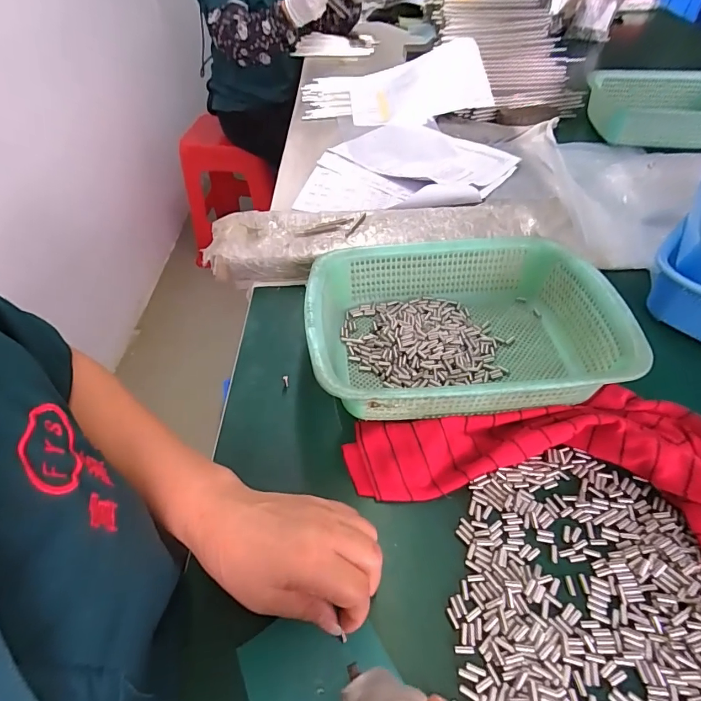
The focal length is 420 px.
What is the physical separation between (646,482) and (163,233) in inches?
67.16

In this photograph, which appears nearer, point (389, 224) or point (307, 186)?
point (389, 224)

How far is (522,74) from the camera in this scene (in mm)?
948

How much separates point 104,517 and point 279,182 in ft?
2.13

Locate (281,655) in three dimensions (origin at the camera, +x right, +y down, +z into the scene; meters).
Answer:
(-0.048, 0.212, 0.293)

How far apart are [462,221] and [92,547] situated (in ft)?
1.80

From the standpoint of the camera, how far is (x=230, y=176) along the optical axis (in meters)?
1.67

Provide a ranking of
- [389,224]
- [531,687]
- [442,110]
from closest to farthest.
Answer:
[531,687], [389,224], [442,110]

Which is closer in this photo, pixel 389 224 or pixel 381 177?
pixel 389 224

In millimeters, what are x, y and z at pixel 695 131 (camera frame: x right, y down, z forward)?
(614, -390, 754)

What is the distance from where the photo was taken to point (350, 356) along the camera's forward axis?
460 millimetres

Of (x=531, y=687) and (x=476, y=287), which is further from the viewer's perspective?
(x=476, y=287)

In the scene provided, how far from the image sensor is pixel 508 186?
2.361 feet

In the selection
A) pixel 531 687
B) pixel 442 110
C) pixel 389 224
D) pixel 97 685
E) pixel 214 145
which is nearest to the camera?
pixel 97 685

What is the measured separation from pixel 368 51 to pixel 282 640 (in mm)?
1427

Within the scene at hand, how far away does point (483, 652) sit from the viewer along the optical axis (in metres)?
0.29

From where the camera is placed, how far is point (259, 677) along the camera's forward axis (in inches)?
11.23

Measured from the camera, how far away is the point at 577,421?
0.37 meters

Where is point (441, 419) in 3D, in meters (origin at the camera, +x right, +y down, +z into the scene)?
(0.083, 0.063, 0.385)

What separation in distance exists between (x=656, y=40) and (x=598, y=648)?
71.81 inches

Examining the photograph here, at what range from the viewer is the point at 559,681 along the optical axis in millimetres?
279

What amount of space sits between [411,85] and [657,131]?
489 mm

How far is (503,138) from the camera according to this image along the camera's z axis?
826 millimetres
